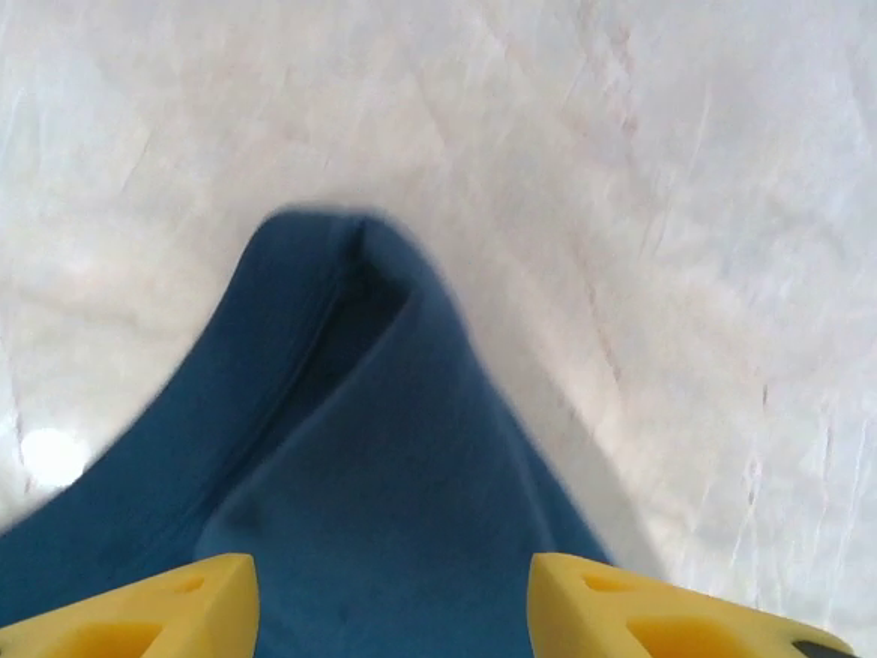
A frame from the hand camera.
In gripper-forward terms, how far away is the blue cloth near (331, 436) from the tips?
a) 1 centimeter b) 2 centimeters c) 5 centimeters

c) 5 centimeters

